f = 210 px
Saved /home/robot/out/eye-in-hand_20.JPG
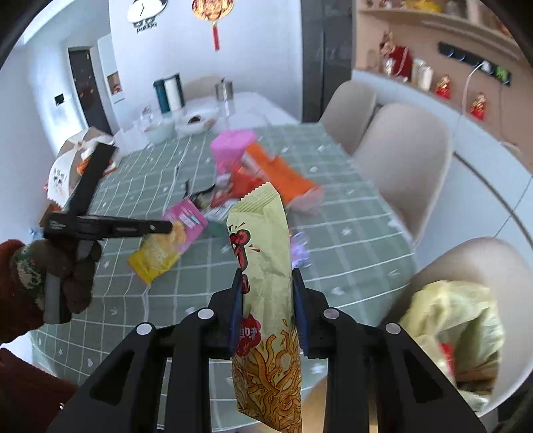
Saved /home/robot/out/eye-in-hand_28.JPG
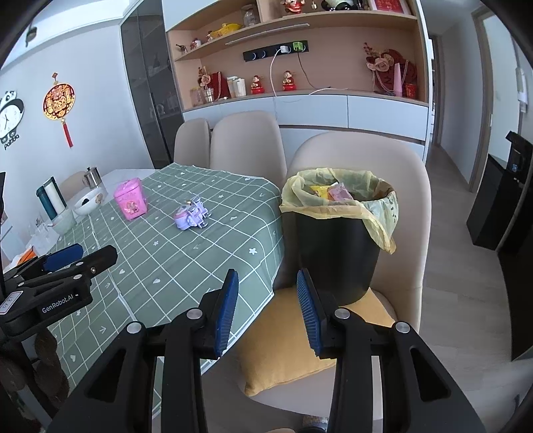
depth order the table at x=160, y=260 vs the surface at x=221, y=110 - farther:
the surface at x=221, y=110
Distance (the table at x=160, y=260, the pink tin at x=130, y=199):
23.2 centimetres
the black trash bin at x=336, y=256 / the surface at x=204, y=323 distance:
34.6 centimetres
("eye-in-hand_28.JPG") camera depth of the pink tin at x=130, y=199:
45.6 centimetres
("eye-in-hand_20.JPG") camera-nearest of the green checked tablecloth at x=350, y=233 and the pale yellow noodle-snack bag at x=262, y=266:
the pale yellow noodle-snack bag
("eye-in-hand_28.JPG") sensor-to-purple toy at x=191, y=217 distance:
39.5 centimetres
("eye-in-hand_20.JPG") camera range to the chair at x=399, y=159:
71.6 centimetres
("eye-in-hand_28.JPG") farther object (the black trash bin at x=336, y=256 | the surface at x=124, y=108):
the surface at x=124, y=108
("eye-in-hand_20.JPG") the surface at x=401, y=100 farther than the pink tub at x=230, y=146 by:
40.5 centimetres
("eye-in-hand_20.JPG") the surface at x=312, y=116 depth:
183.1 centimetres
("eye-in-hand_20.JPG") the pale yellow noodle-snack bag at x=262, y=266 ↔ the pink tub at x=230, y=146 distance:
31.1 centimetres
